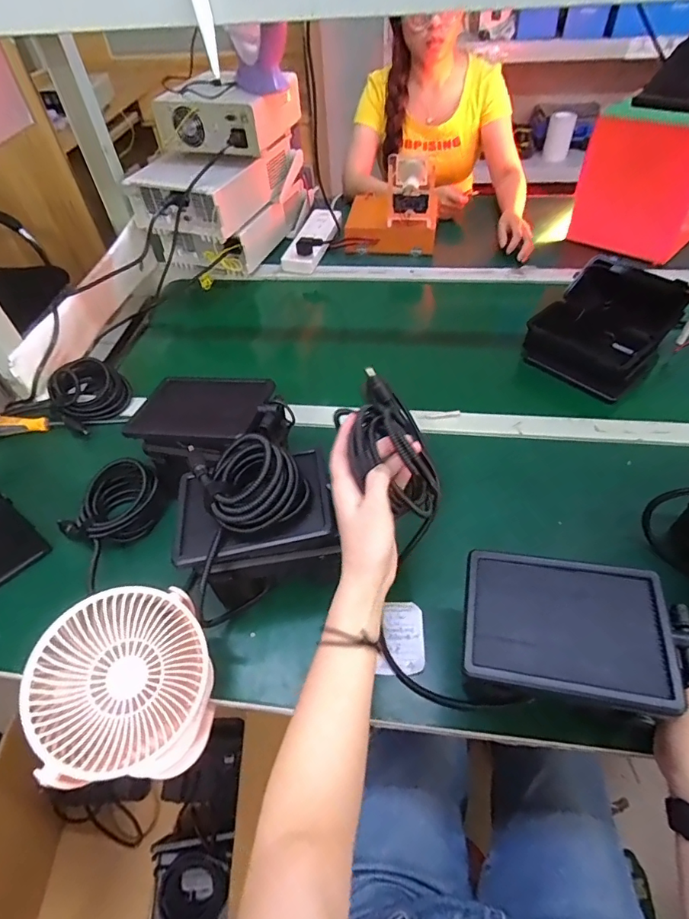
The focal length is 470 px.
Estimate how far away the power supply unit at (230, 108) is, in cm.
96.9
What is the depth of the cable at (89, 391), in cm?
78.6
